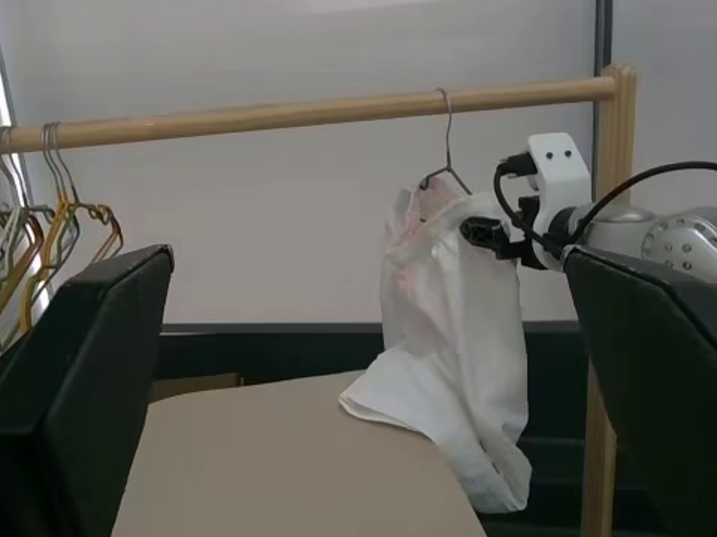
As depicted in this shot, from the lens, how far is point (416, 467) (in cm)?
54.9

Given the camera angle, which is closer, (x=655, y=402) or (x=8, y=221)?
(x=655, y=402)

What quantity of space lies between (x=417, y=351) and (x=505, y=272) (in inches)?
5.14

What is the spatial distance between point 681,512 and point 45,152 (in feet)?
2.20

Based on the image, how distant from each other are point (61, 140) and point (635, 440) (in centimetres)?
65.1

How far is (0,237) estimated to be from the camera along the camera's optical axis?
615 millimetres

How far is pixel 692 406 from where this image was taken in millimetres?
77

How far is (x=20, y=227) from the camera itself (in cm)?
62.8

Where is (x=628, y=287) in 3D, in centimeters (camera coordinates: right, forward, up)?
(3.9, 9.0, -0.3)

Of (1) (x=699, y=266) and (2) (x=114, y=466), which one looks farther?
(1) (x=699, y=266)

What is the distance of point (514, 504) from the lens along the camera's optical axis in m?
0.67

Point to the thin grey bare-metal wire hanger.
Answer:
[448, 164]

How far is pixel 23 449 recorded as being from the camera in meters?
0.06

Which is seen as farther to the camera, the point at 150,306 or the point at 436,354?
the point at 436,354

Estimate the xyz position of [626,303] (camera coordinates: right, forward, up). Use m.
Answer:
(0.039, 0.091, -0.005)

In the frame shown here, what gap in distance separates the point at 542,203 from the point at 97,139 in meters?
0.46

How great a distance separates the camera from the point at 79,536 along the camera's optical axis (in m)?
0.07

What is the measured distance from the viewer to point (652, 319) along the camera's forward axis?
84 millimetres

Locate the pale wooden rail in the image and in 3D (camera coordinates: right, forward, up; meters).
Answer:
(266, 117), at (-0.107, 0.672, 0.177)
